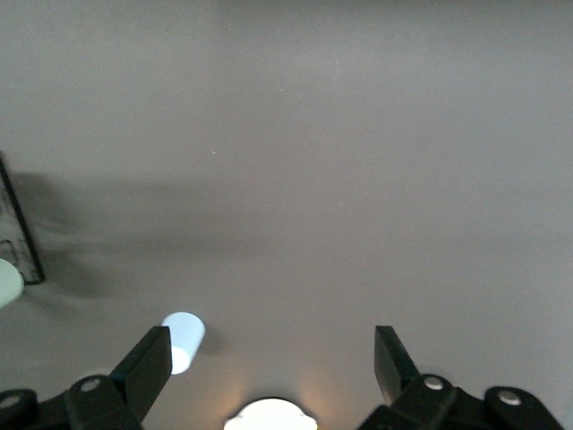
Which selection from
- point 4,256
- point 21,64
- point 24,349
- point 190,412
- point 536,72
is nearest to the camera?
point 21,64

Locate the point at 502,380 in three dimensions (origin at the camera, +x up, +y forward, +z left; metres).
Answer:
(-0.354, 0.740, -0.461)

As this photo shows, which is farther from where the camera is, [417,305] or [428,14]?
[417,305]

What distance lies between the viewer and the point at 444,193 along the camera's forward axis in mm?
583

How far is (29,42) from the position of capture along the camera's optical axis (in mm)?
471

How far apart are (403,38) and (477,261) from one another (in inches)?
16.04

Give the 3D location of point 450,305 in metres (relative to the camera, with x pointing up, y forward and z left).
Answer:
(-0.172, 0.663, -0.311)

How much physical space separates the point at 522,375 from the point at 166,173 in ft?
2.725

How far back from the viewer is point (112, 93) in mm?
499

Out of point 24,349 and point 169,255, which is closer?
point 169,255

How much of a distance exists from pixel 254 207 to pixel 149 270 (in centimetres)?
21.7

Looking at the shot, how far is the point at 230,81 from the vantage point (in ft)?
1.651

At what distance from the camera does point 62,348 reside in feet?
2.108

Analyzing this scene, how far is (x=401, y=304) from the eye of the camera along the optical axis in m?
0.654

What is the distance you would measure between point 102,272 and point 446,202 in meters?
0.603

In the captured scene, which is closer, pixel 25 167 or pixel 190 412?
pixel 25 167

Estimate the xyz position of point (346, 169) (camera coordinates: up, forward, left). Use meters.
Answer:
(0.075, 0.559, -0.092)

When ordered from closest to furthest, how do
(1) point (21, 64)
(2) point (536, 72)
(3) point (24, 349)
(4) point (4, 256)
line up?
(1) point (21, 64) → (2) point (536, 72) → (4) point (4, 256) → (3) point (24, 349)

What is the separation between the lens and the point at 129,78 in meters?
0.493

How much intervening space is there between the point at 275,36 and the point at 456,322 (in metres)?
0.609

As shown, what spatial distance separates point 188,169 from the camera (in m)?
0.543

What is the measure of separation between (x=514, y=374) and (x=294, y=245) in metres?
0.574

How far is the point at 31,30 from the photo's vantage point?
0.466 meters
